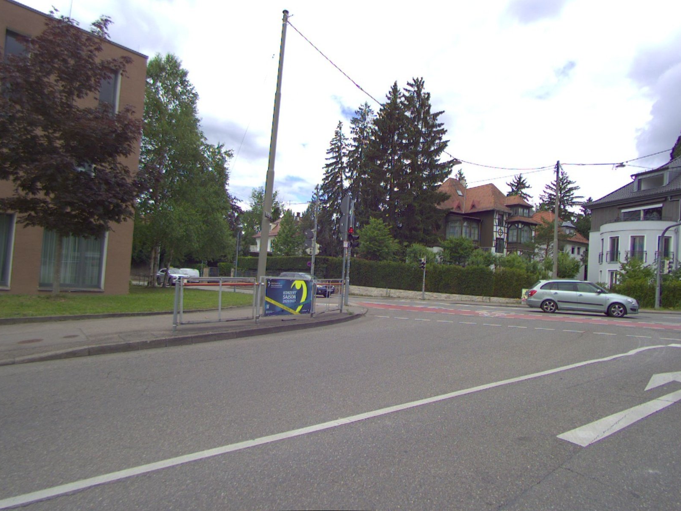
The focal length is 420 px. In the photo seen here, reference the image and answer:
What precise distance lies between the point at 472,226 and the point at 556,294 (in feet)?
141

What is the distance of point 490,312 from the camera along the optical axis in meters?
15.7

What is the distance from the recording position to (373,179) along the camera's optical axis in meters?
46.7

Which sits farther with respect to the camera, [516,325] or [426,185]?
[426,185]

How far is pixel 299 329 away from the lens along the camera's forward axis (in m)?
10.2

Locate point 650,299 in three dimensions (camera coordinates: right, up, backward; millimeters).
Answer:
(22046, -2985, -30540)

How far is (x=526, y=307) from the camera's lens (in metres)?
19.1

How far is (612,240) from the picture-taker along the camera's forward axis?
4106 centimetres

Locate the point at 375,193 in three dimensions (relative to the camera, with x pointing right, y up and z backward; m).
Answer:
(3.82, 6.57, -46.58)

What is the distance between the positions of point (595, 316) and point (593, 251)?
36.4 meters

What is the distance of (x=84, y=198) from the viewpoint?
10691mm

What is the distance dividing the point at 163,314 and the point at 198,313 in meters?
1.02

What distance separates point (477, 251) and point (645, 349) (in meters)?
39.6

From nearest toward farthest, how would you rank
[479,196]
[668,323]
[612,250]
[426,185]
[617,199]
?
[668,323] < [612,250] < [617,199] < [426,185] < [479,196]

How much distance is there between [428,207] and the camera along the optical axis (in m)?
50.5

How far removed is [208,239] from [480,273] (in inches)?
834

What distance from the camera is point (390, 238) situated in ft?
143

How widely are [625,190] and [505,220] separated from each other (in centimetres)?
1764

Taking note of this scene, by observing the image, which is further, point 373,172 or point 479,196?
point 479,196

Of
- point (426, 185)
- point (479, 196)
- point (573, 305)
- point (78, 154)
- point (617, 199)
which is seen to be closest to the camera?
point (78, 154)

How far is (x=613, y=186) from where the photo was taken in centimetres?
4613

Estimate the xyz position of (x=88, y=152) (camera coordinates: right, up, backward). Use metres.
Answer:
(-7.15, 2.80, -11.70)

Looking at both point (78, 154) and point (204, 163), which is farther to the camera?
point (204, 163)
